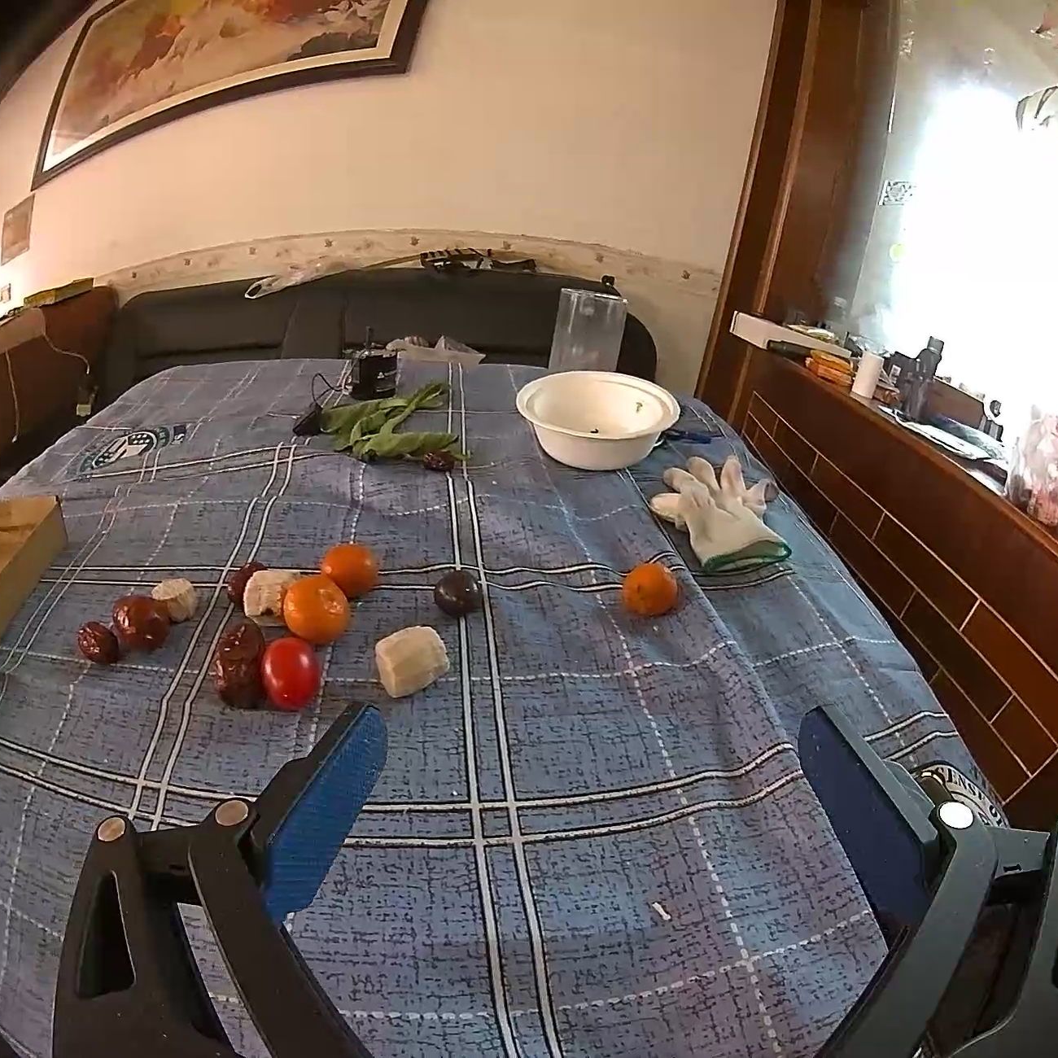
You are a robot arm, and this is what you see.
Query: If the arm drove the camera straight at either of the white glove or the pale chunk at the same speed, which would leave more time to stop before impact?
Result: the white glove
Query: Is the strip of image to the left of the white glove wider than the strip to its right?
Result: yes
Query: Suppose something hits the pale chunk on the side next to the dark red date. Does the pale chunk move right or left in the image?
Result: right
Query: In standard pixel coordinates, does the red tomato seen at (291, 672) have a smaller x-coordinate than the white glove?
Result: yes
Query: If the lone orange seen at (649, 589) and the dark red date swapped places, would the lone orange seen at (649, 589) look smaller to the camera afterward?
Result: no
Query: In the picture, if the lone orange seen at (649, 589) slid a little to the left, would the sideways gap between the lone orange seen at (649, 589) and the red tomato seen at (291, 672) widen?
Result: no
